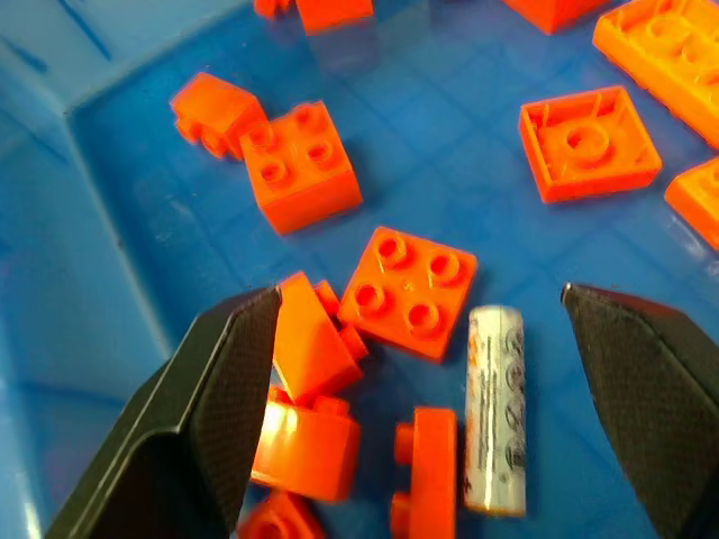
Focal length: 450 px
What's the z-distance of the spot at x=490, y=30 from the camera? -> About 17.4 cm.
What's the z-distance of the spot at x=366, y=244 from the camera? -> About 14.0 cm.
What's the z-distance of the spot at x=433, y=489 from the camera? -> About 10.0 cm.
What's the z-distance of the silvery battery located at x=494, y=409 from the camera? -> About 10.5 cm.
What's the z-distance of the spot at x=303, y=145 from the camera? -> About 14.1 cm.
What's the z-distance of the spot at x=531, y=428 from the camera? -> About 11.0 cm.
